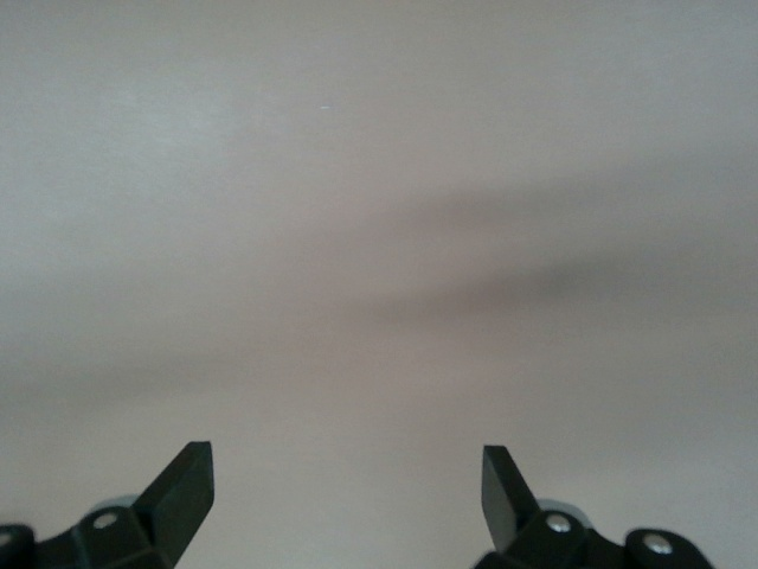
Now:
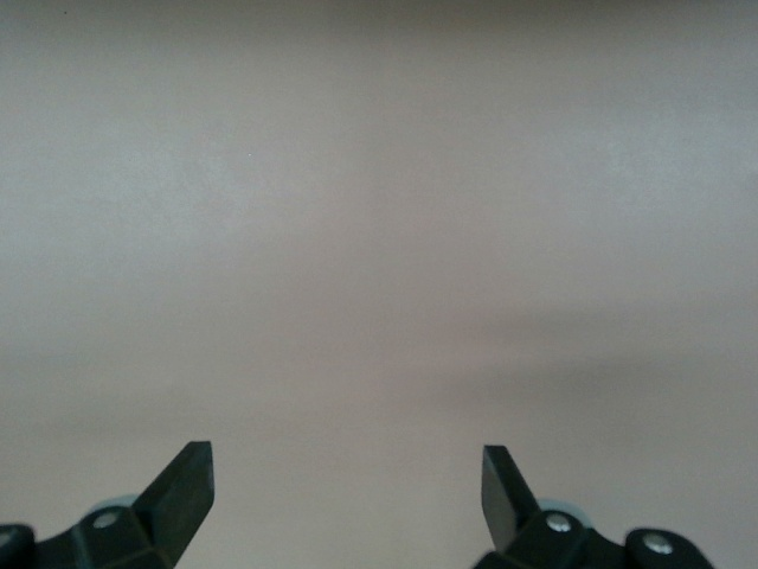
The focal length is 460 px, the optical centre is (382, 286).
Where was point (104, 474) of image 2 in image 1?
hidden
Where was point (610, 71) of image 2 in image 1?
out of view
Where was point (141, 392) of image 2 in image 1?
[227, 429]
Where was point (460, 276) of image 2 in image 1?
[626, 244]
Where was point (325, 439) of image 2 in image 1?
[456, 457]
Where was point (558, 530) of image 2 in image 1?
on the gripper
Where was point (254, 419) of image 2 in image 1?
[368, 444]
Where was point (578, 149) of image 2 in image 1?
out of view
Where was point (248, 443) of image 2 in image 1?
[363, 471]
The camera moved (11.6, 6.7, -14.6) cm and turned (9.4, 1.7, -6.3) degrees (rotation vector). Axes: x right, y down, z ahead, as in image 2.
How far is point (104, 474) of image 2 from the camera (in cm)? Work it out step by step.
Match in image 1: hidden, so can't triangulate
Estimated depth ≈ 60.0 cm
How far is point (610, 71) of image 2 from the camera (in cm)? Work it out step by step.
Match in image 1: out of view, so can't triangulate
Estimated depth ≈ 54.4 cm
